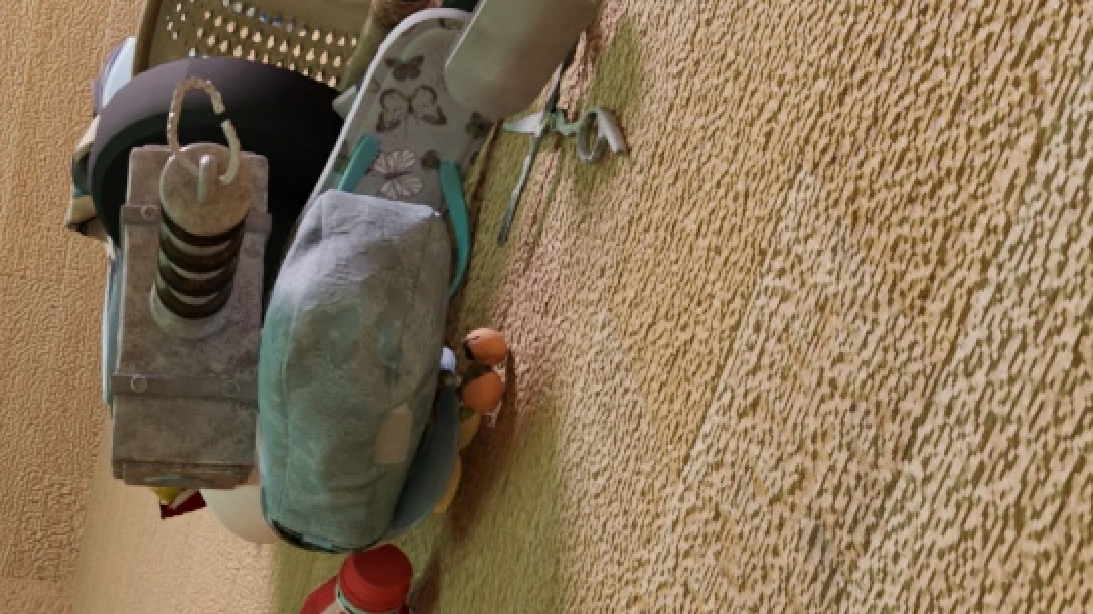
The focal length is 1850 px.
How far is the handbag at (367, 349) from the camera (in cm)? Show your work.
Opposite edges: (356, 193), (356, 550)
Real span ≈ 17.3 cm
Span in the image = 550 - 193 = 357 px
Depth = focal length * real span / span in the image = 1850 * 17.3 / 357 = 89.6 cm
